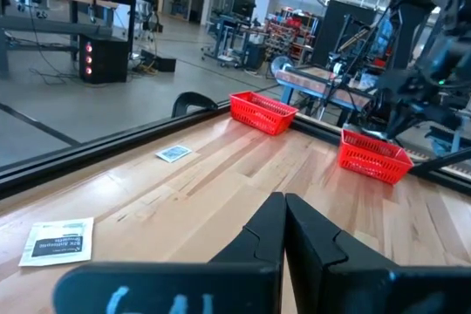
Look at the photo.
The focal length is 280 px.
Horizontal alignment with the dark label at pixel [66, 244] requires moving which way, left or right? Answer in JSON.

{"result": "left"}

What's the remaining forward stroke to the dark label at pixel [66, 244], in millimetres? Answer in JSON.

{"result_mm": 126}

